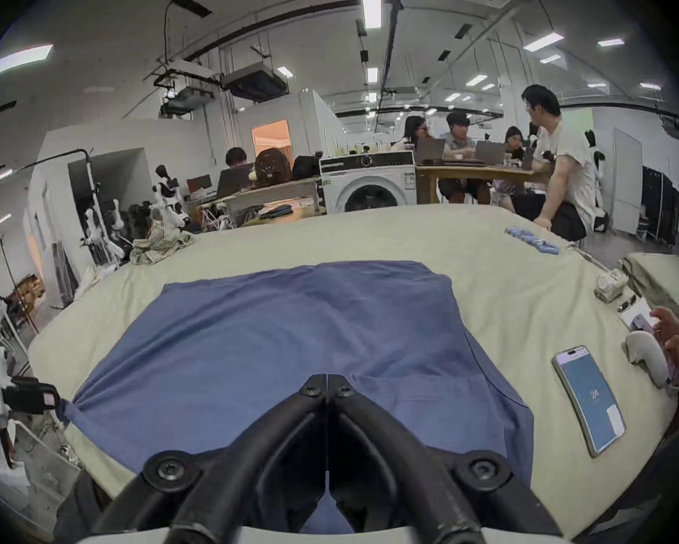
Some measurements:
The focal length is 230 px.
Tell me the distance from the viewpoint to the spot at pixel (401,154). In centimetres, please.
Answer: About 123 cm from the camera.
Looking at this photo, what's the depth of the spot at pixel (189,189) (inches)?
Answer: The camera is 169 in from the spot at pixel (189,189).
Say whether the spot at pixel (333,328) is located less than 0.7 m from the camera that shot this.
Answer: Yes.
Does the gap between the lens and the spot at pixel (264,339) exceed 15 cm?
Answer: Yes.
